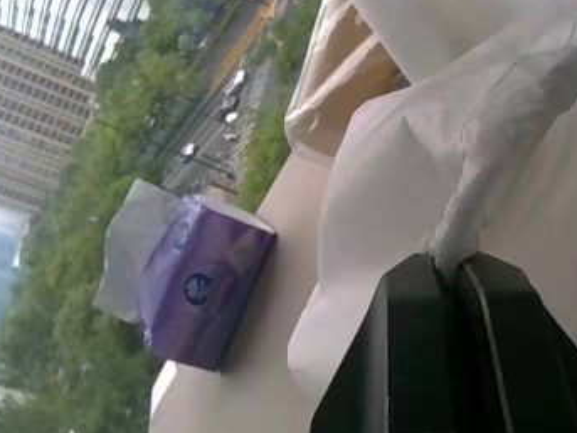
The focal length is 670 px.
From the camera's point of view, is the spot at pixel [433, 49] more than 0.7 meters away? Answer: No.
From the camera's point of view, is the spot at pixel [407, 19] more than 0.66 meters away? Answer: No.
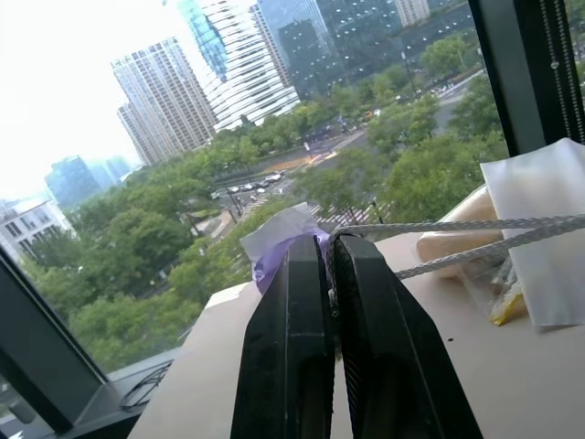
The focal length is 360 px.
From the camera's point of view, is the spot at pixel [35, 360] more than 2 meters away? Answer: No.
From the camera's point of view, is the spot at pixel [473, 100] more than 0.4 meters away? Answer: Yes.
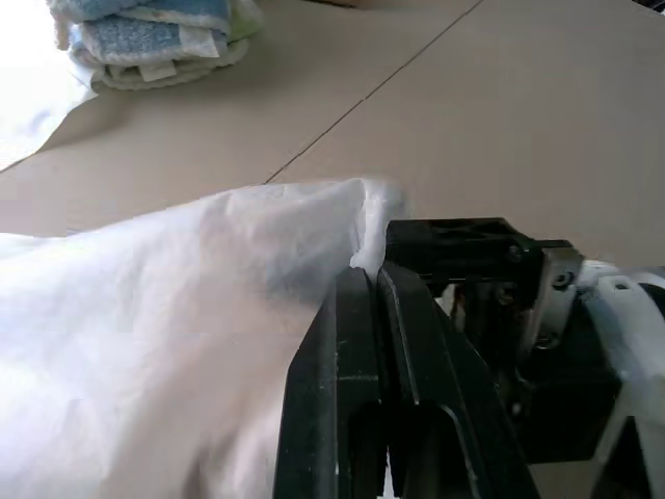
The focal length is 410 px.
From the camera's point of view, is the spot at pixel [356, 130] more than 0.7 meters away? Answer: No.
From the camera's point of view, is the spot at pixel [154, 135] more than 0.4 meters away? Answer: No.
